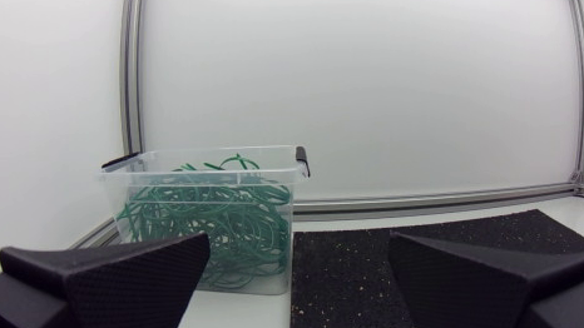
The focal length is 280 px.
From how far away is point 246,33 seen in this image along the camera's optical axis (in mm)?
573

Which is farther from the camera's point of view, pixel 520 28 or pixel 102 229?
pixel 520 28

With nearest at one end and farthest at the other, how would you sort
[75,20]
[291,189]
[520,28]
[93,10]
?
1. [291,189]
2. [75,20]
3. [93,10]
4. [520,28]

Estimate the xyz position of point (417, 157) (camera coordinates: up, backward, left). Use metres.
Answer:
(0.016, -0.621, -0.295)

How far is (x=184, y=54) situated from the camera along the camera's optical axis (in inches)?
22.95

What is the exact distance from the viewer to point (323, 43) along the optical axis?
0.57m

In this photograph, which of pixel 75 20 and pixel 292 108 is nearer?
pixel 75 20

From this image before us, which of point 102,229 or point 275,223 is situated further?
point 102,229

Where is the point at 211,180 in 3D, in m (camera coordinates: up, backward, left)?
(-0.018, -0.296, 0.087)

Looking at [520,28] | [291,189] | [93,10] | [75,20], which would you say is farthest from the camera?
[520,28]

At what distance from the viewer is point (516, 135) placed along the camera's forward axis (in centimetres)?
60.3

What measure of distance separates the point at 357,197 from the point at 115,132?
0.57 m

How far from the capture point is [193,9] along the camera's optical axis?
560 mm

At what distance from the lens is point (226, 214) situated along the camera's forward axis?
317 millimetres

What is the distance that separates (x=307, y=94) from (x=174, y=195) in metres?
0.38

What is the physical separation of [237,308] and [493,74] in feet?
2.49

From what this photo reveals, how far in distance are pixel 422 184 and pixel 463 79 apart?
0.920ft

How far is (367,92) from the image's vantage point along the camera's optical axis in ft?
1.95

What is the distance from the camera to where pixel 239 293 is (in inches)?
13.91

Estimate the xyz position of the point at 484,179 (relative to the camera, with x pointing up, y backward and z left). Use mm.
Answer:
(-41, -629, -509)

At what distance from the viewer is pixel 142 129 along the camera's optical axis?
23.72 inches

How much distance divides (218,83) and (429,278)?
1.975 ft

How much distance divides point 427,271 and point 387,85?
0.58 metres
